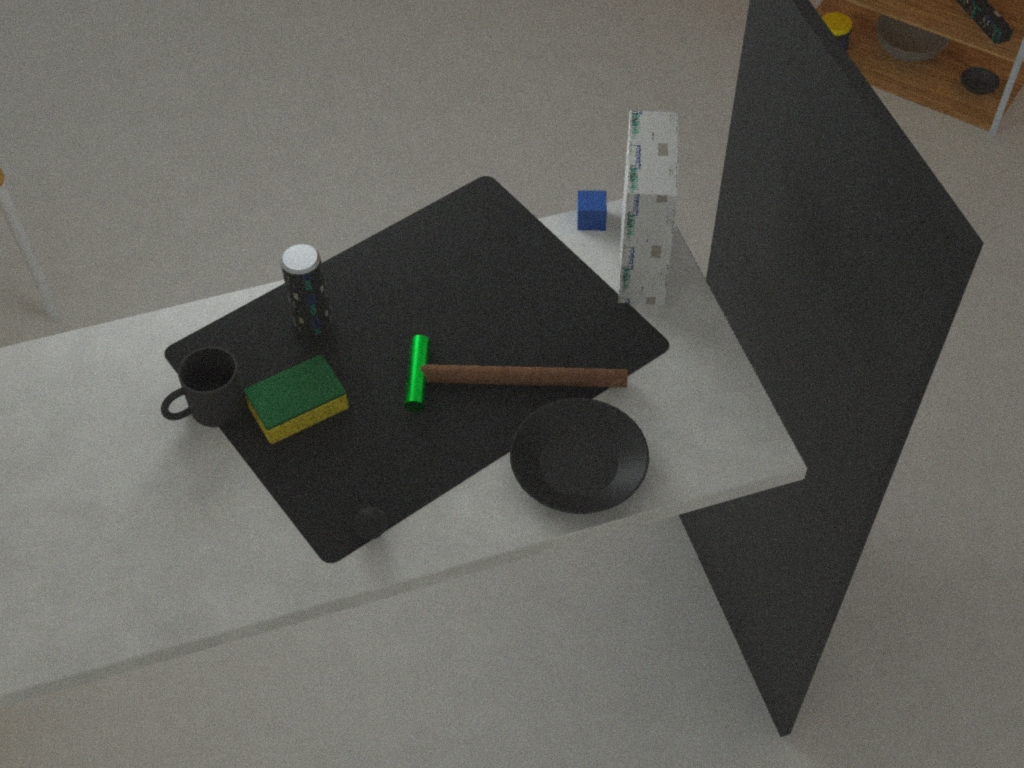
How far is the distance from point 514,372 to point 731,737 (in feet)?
3.453

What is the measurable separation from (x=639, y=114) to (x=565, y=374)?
362 millimetres

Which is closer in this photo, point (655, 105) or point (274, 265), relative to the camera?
point (274, 265)

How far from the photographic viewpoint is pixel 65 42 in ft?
12.145

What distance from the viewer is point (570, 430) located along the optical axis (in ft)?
5.715

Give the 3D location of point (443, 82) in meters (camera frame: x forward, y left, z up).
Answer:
(3.583, 0.183, 0.806)

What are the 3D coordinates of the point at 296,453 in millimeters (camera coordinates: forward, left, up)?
(1731, 278, -90)

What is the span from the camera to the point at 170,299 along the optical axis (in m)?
3.136

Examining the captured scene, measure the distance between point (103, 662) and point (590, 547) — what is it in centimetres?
132.7

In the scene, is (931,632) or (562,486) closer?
(562,486)

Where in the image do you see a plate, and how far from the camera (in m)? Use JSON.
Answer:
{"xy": [579, 456], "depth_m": 1.718}

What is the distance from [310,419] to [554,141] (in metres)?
1.862

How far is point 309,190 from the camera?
3346mm

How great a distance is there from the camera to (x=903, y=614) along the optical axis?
262.6 cm

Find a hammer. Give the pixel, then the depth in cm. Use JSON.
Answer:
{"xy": [495, 375], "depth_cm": 177.4}

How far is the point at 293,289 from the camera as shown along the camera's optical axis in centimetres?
177.0

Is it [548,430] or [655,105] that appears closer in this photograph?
[548,430]

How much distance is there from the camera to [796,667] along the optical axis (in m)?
2.291

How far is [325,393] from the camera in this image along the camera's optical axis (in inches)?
68.54
